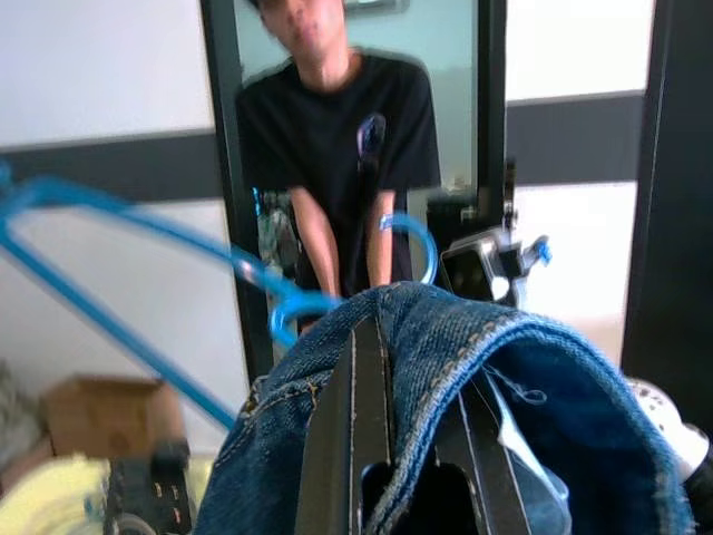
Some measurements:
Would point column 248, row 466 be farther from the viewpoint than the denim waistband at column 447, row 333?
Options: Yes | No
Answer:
Yes
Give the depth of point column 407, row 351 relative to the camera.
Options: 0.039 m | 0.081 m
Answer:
0.081 m
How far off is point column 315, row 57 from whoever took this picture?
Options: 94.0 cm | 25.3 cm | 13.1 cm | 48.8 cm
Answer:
94.0 cm
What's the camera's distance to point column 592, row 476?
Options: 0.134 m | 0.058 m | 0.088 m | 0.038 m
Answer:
0.088 m
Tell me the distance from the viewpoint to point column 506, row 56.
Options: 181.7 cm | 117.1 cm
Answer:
117.1 cm
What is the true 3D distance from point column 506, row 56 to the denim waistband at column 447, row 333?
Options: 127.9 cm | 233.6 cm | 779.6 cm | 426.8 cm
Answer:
127.9 cm
